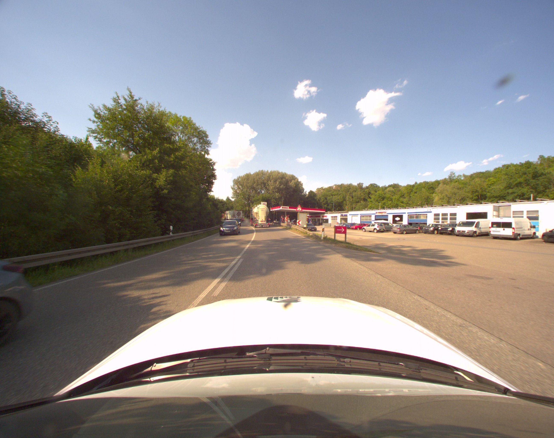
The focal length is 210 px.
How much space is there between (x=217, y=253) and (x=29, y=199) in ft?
20.1

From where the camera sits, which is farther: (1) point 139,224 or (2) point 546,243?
(2) point 546,243

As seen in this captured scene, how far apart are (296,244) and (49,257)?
9.98 metres

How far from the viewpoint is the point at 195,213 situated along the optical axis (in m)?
23.0

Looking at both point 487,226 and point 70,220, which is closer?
point 70,220

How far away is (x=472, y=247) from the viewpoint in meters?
16.0

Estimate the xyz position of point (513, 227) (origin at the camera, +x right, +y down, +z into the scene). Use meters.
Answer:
(24.74, 0.98, 22.00)

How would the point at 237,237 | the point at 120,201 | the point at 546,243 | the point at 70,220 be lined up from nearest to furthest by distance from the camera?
the point at 70,220 < the point at 120,201 < the point at 237,237 < the point at 546,243

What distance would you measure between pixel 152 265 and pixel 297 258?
5.17 metres

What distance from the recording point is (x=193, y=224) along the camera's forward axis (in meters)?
21.2

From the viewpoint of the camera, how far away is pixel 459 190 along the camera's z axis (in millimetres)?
72155

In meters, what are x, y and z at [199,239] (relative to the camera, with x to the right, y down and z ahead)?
(-6.50, 1.75, 16.64)

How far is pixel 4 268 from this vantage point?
265 centimetres

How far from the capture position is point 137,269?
22.0 ft

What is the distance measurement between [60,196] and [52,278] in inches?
232

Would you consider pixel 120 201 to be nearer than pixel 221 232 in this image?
Yes

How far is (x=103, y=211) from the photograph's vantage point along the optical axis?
1015 centimetres

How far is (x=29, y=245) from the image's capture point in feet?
9.91

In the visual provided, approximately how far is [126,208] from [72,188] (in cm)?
245

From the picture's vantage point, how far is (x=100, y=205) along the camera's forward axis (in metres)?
10.2

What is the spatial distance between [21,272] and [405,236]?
3087 cm

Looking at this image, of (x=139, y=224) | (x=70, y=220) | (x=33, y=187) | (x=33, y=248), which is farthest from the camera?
(x=139, y=224)

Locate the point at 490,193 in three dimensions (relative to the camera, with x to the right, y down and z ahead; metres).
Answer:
(74.79, -8.39, 73.96)
